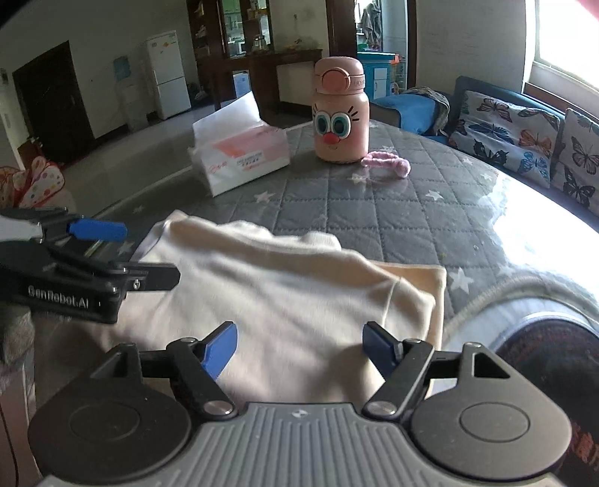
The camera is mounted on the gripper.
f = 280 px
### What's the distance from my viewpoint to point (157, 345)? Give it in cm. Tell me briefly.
The depth is 16.6 centimetres.

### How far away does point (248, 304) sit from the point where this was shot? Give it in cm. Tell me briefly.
Estimated at 19.3 centimetres.

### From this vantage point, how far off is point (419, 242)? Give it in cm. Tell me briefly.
Close to 25.5 centimetres.

